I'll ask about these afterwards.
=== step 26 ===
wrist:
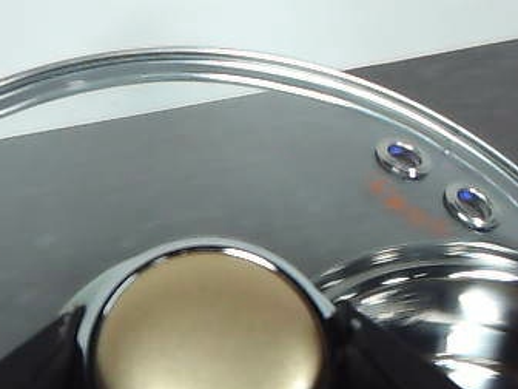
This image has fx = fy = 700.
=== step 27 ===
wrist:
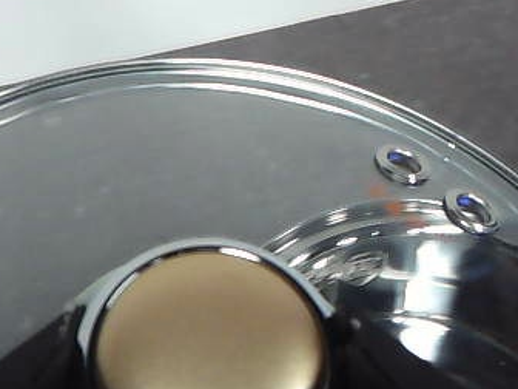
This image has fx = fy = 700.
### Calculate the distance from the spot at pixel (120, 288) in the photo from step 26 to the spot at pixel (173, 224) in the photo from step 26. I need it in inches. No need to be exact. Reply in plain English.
Roughly 21 inches.

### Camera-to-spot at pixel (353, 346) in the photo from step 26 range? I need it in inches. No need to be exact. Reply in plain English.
About 4 inches.

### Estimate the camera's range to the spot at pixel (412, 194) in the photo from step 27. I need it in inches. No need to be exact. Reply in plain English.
The spot at pixel (412, 194) in the photo from step 27 sits about 8 inches away.

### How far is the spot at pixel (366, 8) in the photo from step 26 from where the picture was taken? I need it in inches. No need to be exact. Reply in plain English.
That's 34 inches.

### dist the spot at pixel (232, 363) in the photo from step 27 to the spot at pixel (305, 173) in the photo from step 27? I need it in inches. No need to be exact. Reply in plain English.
Around 4 inches, point to point.

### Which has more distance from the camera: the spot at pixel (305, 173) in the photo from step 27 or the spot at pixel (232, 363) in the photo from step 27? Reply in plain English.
The spot at pixel (305, 173) in the photo from step 27 sits farther back.

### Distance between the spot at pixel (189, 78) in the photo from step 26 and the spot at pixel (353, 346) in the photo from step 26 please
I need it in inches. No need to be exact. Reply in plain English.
Approximately 5 inches.

